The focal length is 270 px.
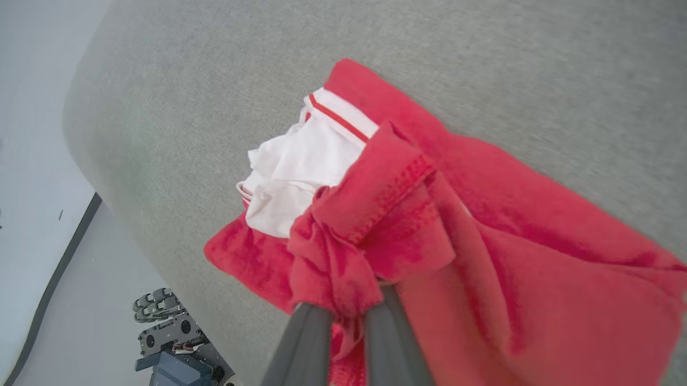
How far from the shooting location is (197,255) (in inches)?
9.37

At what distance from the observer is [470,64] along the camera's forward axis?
0.544ft

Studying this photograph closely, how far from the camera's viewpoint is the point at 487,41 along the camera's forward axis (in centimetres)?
16.6

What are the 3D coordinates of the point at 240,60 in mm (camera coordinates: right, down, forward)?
(-94, -121, 241)

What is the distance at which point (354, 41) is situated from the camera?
0.199 m

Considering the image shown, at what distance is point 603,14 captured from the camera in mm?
147

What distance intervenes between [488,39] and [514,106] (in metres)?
0.049

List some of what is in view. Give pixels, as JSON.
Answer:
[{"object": "garment", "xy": [536, 267]}]

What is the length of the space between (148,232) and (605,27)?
406mm

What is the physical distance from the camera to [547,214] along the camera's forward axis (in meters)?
0.132

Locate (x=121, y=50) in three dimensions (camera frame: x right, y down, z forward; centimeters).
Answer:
(-28.3, -18.1, 32.5)

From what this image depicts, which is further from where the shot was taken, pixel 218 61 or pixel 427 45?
pixel 218 61

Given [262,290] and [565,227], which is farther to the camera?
[262,290]

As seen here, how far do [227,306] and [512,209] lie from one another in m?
0.221

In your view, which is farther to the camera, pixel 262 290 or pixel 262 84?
pixel 262 84

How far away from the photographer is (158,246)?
10.43 inches

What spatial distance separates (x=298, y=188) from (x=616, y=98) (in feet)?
0.606

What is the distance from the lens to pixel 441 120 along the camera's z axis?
0.543ft
